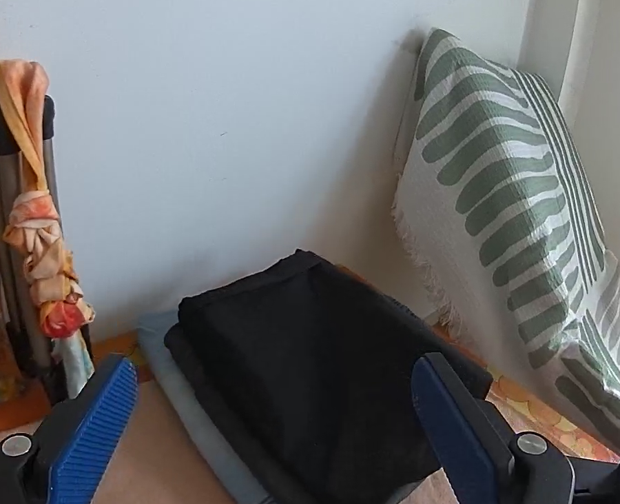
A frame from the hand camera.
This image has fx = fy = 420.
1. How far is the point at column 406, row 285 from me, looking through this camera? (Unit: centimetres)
roughly 82.1 centimetres
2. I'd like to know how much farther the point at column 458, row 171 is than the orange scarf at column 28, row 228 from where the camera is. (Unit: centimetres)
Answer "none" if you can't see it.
roughly 34.7 centimetres
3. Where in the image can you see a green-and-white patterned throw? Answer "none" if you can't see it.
column 510, row 200
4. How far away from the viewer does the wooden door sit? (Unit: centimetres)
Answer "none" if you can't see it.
none
